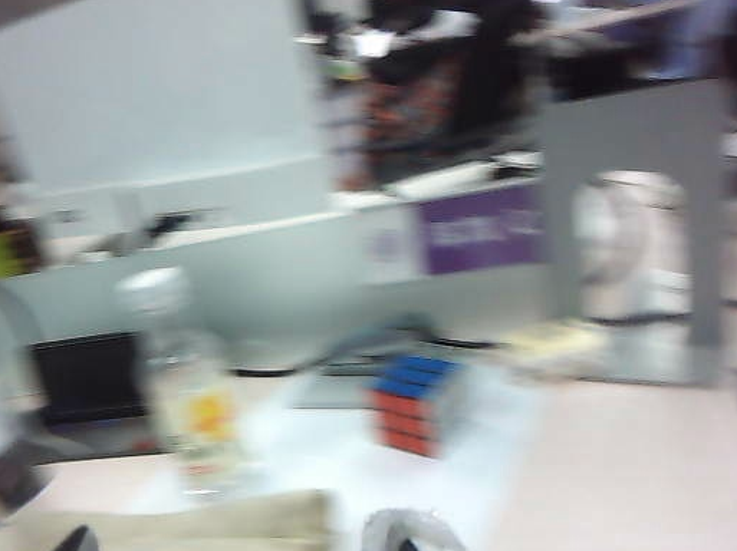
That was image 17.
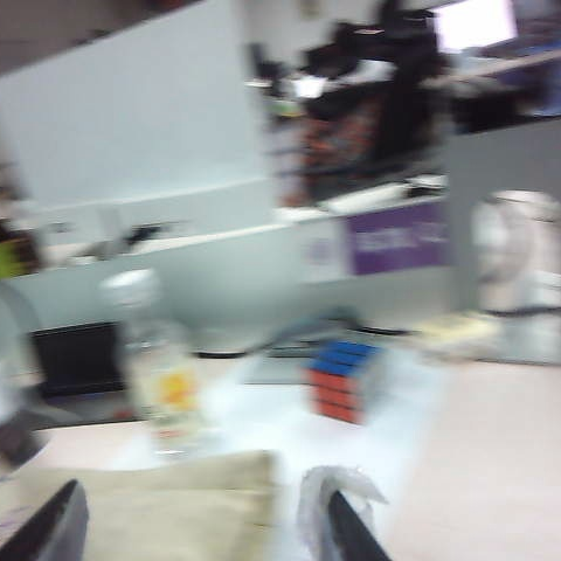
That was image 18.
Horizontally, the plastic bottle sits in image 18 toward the left.
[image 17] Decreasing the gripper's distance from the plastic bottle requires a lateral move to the left.
